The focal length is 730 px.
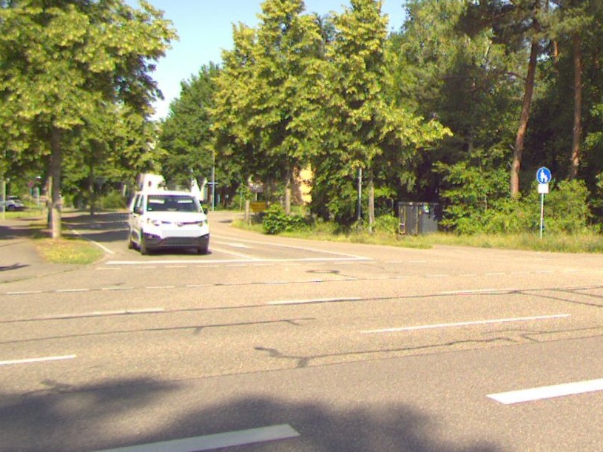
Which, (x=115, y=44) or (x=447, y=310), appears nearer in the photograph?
(x=447, y=310)

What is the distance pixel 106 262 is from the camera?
17.4 metres

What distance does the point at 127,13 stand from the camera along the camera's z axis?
27.4 metres

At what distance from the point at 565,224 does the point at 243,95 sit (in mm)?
19824

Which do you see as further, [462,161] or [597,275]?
[462,161]

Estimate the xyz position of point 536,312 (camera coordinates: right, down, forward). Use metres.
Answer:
(2.96, 1.07, 8.95)

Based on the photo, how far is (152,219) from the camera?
69.2 ft

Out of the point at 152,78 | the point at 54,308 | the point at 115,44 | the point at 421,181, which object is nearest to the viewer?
the point at 54,308

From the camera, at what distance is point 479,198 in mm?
34606

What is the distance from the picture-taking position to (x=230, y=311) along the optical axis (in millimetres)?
9802

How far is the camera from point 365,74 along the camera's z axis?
30429 mm

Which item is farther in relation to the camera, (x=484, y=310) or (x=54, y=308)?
(x=54, y=308)

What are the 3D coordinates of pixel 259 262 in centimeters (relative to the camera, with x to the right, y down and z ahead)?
(-91, 81, 1748)

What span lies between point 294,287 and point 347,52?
18613 millimetres

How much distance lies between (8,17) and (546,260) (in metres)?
18.0

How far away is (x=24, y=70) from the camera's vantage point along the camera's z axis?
25281 millimetres

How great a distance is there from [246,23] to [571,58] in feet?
60.2

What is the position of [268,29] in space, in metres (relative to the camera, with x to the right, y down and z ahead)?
(-1.68, -10.32, 40.36)

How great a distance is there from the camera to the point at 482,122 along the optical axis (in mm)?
36010

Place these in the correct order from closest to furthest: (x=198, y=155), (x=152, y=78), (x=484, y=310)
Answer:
(x=484, y=310) < (x=152, y=78) < (x=198, y=155)

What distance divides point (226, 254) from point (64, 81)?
8.46 metres

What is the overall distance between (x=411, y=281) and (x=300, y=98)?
27023 millimetres

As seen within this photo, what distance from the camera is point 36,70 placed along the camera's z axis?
24.3m
